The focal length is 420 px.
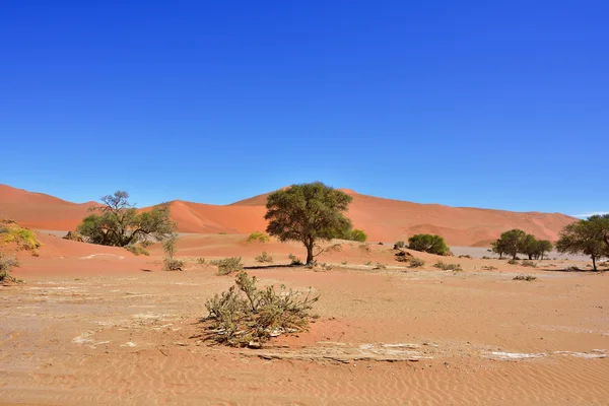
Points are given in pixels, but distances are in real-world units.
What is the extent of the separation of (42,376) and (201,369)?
2.15 m

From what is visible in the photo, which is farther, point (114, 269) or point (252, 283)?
point (114, 269)

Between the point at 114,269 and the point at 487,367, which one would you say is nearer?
the point at 487,367

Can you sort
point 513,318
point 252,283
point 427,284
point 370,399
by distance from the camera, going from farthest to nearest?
point 427,284 → point 513,318 → point 252,283 → point 370,399

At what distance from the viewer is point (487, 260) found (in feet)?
127

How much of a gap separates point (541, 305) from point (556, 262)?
33441 millimetres

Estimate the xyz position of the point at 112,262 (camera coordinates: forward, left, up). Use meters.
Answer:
(22.69, 10.38, -3.21)

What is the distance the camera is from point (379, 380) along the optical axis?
242 inches

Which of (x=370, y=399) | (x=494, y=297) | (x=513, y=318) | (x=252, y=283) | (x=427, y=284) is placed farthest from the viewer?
(x=427, y=284)

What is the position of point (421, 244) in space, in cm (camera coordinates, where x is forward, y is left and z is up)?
(4312, -1203, -422)

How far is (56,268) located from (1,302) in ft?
30.2

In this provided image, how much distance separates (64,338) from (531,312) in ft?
37.9

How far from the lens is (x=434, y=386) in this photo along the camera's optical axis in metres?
5.98

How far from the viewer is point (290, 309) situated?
8.53 metres

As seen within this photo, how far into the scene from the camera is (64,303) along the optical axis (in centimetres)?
1104

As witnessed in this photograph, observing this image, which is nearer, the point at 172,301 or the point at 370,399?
the point at 370,399

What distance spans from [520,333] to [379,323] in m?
2.96

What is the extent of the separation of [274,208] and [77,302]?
17464mm

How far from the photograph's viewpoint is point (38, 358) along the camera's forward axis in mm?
6500

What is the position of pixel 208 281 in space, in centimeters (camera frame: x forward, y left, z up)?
(1788, 408, -335)

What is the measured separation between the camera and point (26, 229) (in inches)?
882

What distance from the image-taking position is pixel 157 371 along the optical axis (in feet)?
20.4

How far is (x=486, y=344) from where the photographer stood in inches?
314
